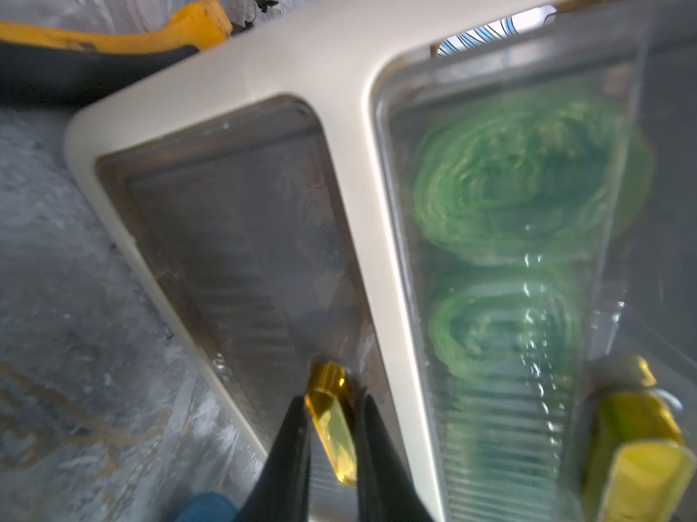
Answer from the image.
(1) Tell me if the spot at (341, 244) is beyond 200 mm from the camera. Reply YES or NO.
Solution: NO.
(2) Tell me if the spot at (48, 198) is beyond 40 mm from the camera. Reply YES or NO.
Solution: YES.
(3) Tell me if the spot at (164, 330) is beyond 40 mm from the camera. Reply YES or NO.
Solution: YES.
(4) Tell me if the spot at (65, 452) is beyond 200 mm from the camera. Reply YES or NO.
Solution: NO.
